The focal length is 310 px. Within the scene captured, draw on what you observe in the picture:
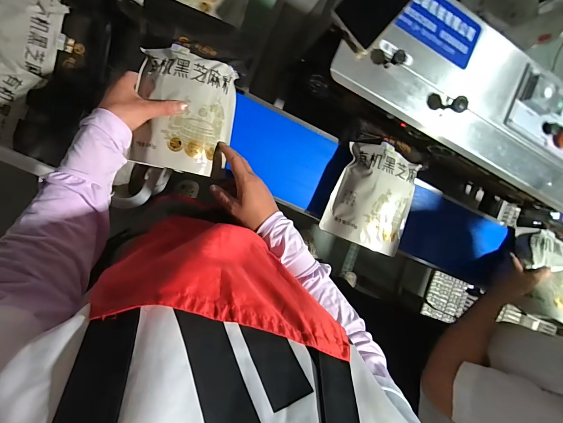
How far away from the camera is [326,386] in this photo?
0.698 ft

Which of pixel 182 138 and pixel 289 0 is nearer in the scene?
pixel 182 138

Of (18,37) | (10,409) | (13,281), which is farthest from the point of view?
(18,37)

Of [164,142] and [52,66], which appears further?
[52,66]

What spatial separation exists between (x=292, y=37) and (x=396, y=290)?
1.179 meters

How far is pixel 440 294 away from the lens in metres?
1.146

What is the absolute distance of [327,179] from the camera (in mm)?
556

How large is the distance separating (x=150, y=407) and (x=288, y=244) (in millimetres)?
278

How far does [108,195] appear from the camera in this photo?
0.381 m

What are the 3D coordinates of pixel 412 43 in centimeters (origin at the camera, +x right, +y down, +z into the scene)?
(18.7, -23.9, 44.0)

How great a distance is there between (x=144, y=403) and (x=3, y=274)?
23.9cm

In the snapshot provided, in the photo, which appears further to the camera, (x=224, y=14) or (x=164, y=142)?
(x=224, y=14)

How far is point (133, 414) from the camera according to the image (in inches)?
6.15

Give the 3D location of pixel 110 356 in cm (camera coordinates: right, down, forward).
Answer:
(-10.1, 8.6, 17.8)

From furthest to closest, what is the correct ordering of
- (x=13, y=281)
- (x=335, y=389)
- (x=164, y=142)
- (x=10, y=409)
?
(x=164, y=142)
(x=13, y=281)
(x=335, y=389)
(x=10, y=409)

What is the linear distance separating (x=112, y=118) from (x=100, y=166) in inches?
2.39

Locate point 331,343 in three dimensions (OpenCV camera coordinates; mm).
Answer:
(39, 104, 243)

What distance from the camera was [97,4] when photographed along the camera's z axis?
49.9 cm

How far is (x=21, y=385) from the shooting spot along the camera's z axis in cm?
15.9

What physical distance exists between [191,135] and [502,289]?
715 millimetres

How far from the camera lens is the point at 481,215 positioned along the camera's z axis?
0.670 m

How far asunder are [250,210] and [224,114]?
16.4 centimetres

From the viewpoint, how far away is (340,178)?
0.546 m
